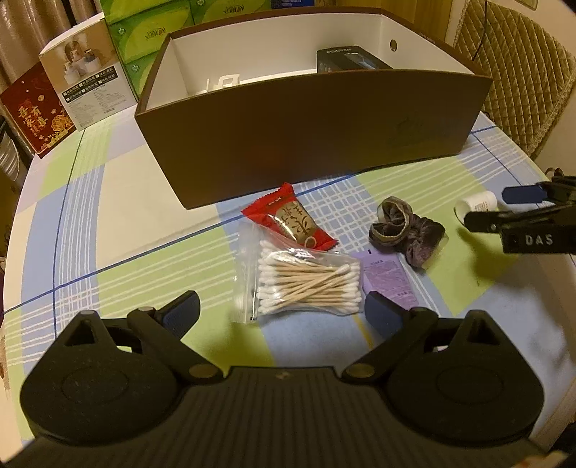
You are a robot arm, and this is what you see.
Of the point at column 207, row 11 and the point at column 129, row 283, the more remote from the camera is the point at column 207, row 11.
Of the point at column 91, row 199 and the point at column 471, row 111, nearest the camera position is the point at column 471, row 111.
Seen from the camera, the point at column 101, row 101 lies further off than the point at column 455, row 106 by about six inches.
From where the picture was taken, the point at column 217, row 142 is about eight inches away.
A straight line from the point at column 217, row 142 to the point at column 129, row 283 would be six inches long.
